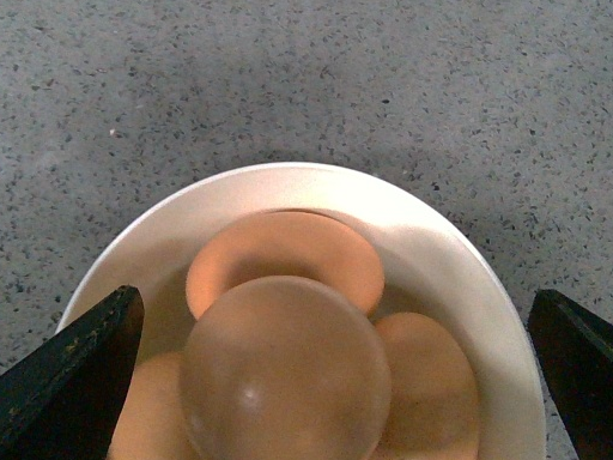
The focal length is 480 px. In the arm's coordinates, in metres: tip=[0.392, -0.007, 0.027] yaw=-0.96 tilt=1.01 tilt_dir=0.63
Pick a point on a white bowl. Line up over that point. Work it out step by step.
White bowl: at (439, 278)
Where the gripper would land: (328, 302)
Offset right in the image ≈ 0.031 m
Offset up in the image ≈ 0.013 m
Image right, in the arm's axes = (cos(yaw), sin(yaw)) = (cos(-0.96), sin(-0.96)) = (0.574, -0.819)
Image up, in the arm's axes = (-sin(yaw), cos(yaw)) = (0.819, 0.574)
Move = offset right × image right + offset up × image up = 0.031 × (0.574, -0.819) + 0.013 × (0.819, 0.574) = (0.028, -0.018) m
New position = tip + move = (0.392, -0.007) + (0.028, -0.018) = (0.420, -0.025) m
Distance to move = √(0.028² + (-0.018)²) = 0.033 m
Lined up before the move (within 0.02 m)? 0.033 ≥ 0.02, so no
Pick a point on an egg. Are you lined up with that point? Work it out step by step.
Egg: at (302, 243)
Where the gripper would land: (328, 302)
Offset right in the image ≈ -0.006 m
Offset up in the image ≈ 0.020 m
Image right, in the arm's axes = (cos(yaw), sin(yaw)) = (cos(-0.96), sin(-0.96)) = (0.574, -0.819)
Image up, in the arm's axes = (-sin(yaw), cos(yaw)) = (0.819, 0.574)
Move = offset right × image right + offset up × image up = -0.006 × (0.574, -0.819) + 0.020 × (0.819, 0.574) = (0.013, 0.016) m
New position = tip + move = (0.392, -0.007) + (0.013, 0.016) = (0.405, 0.009) m
Distance to move = √(0.013² + 0.016²) = 0.021 m
Lined up (within 0.02 m)? 0.021 ≥ 0.02, so no
